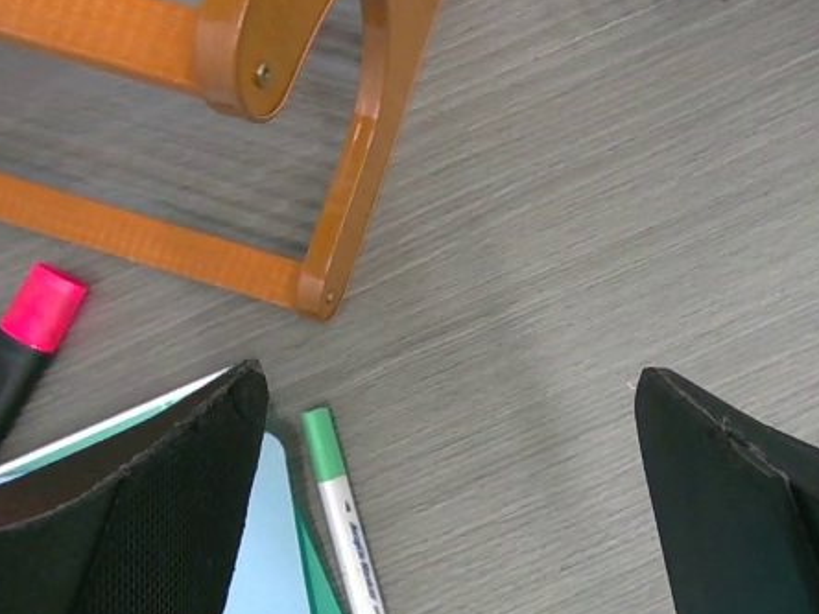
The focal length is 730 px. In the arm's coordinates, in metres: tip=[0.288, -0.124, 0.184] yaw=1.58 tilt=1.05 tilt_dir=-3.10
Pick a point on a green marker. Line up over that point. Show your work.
Green marker: at (351, 552)
Going straight down, the gripper lands at: (481, 399)
Error right in the picture ≈ -0.054 m
Error up in the picture ≈ -0.064 m
Picture right, in the arm's axes = (cos(yaw), sin(yaw)) = (cos(1.58), sin(1.58)) = (-0.009, 1.000)
Picture up, in the arm's axes = (-sin(yaw), cos(yaw)) = (-1.000, -0.009)
Move = error right × picture right + error up × picture up = -0.054 × (-0.009, 1.000) + (-0.064) × (-1.000, -0.009) = (0.064, -0.053) m
New position = tip + move = (0.288, -0.124) + (0.064, -0.053) = (0.352, -0.177) m
Distance to move = √(0.064² + (-0.053)²) = 0.083 m
Lined up to begin with (within 0.02 m)? 0.083 ≥ 0.02, so no
